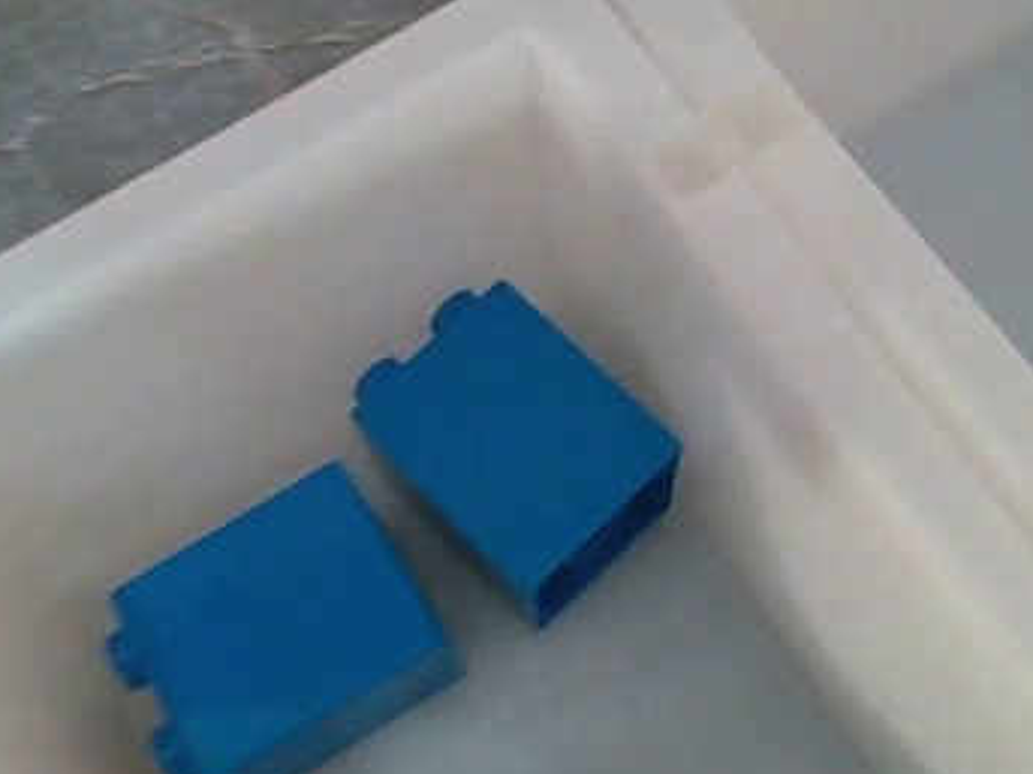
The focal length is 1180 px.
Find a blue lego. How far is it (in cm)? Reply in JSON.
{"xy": [507, 432], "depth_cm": 17.1}
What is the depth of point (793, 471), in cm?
14.5
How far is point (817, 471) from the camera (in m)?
0.14
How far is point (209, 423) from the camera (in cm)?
16.2
